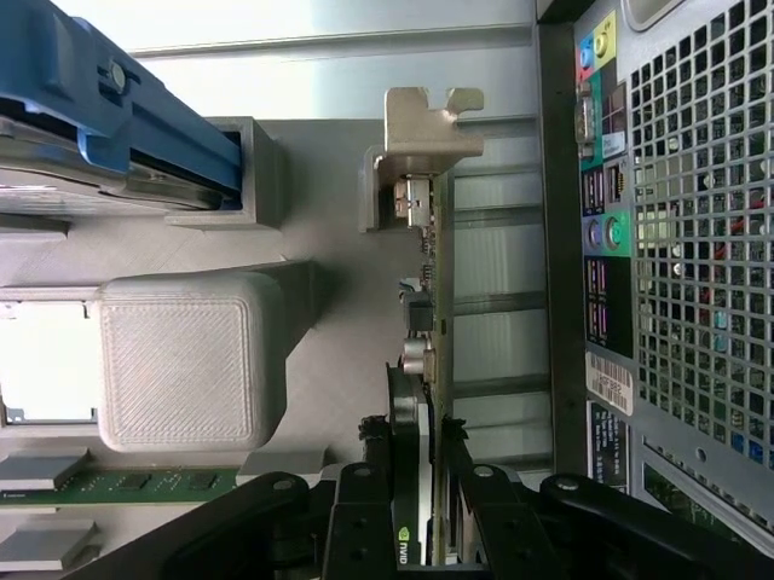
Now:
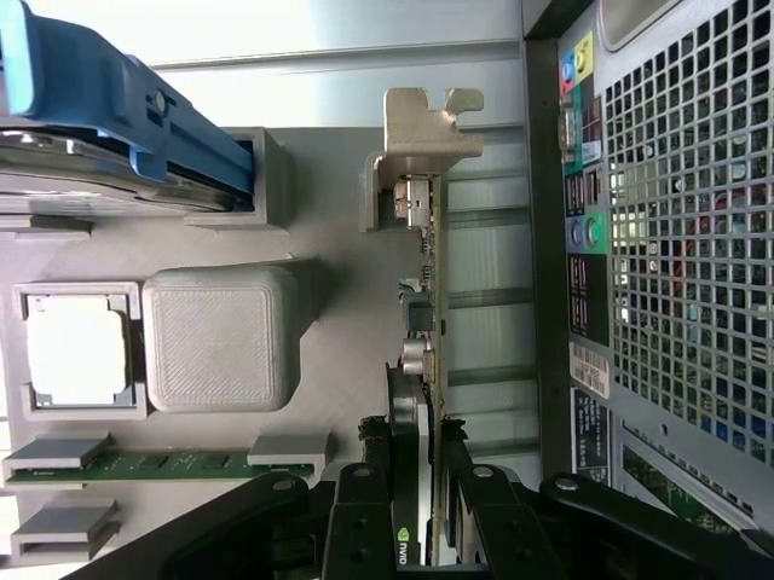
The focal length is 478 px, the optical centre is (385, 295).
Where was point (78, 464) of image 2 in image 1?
[51, 486]
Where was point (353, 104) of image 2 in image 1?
[356, 93]
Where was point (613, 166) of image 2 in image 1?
[640, 159]
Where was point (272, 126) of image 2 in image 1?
[264, 117]
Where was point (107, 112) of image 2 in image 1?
[34, 80]
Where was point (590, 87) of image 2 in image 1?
[612, 73]
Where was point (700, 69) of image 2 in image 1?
[753, 43]
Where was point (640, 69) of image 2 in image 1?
[674, 48]
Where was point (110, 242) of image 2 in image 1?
[90, 243]
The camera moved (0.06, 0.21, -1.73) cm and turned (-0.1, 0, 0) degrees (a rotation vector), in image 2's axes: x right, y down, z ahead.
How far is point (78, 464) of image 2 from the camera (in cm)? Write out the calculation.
In image 1: (51, 486)
Lens distortion: small
Corrected for the turn = (51, 486) rotated by (0.1, 0, 0) degrees = (51, 485)
Shift in x = 51 - 78 = -27 px
Pixels from centre = 51 - 385 = -334 px
Depth = (focal length * move right - pixels from centre * move ahead) / shift = (478 * 0.06 - (-334) * (-1.73)) / (-27) = (28.68 - 577.82) / (-27) = -549.14 / (-27) = 20.3 cm
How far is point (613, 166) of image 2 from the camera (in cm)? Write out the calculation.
In image 1: (640, 159)
Lens distortion: small
Corrected for the turn = (640, 159) rotated by (0.1, 0, 0) degrees = (640, 158)
Shift in x = 640 - 613 = 27 px
Pixels from centre = 640 - 385 = 255 px
Depth = (focal length * move right - pixels from centre * move ahead) / shift = (478 * 0.06 - 255 * (-1.73)) / 27 = (28.68 - (-441.15)) / 27 = 469.83 / 27 = 17.4 cm
